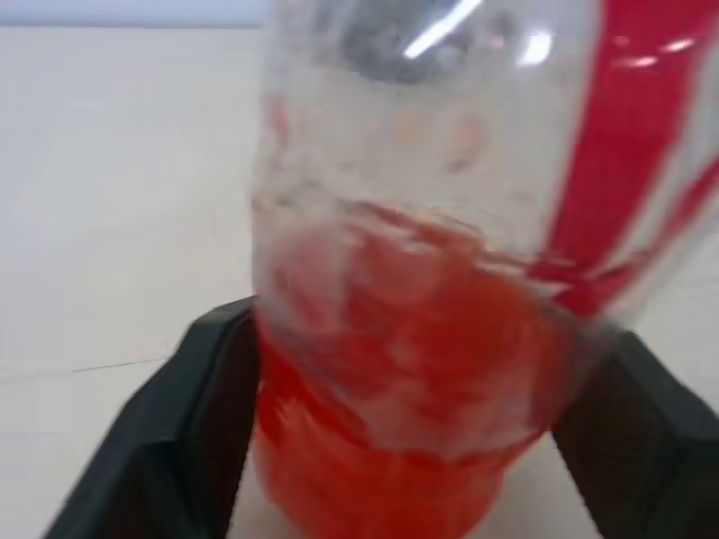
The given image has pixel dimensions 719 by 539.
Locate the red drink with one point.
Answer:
[404,372]

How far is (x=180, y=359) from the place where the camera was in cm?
6.8

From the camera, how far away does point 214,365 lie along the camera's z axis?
0.068 meters

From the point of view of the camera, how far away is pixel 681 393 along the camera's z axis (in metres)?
0.067

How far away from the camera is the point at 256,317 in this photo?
0.083 meters

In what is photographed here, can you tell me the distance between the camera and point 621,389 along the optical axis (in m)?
0.071

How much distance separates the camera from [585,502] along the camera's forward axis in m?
0.078

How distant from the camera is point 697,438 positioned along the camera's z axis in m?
0.061

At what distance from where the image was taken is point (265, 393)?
83mm
